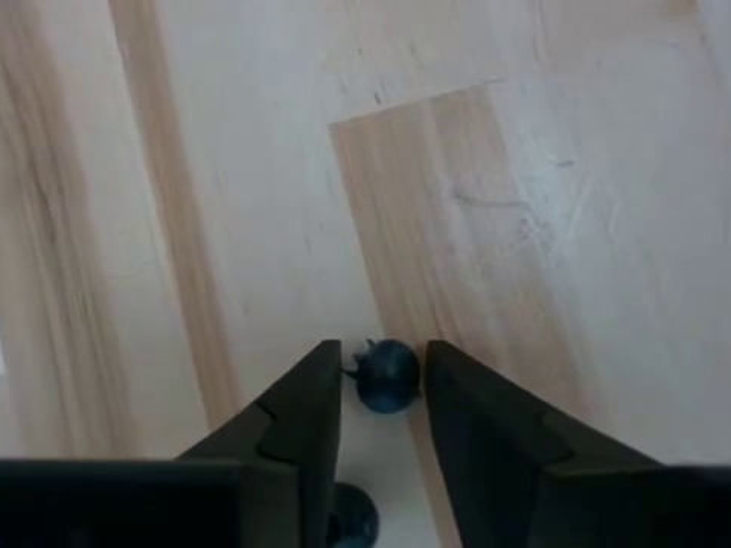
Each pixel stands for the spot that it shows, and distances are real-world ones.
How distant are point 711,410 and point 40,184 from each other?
0.16 meters

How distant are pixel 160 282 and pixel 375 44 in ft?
0.24

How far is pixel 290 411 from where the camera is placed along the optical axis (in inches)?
2.82

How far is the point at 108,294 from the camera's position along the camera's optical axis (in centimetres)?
11.2

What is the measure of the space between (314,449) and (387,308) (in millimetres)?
50

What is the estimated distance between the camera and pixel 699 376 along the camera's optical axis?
11.2 cm

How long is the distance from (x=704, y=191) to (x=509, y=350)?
0.186 ft

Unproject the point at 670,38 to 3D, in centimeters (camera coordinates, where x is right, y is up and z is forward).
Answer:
(7.0, 5.4, 11.7)

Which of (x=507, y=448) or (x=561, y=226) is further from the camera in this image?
(x=561, y=226)

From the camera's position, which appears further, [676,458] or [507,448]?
[676,458]

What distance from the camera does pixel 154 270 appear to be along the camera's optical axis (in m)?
0.11

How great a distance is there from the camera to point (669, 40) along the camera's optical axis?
11.7 centimetres

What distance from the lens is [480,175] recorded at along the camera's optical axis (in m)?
0.11

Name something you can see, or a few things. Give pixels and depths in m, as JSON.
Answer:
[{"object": "small dark berry", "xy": [387, 376], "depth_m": 0.106}]

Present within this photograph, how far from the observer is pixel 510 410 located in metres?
0.07

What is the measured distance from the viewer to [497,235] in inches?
4.48

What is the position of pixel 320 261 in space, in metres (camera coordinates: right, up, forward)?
(-0.010, 0.003, 0.113)
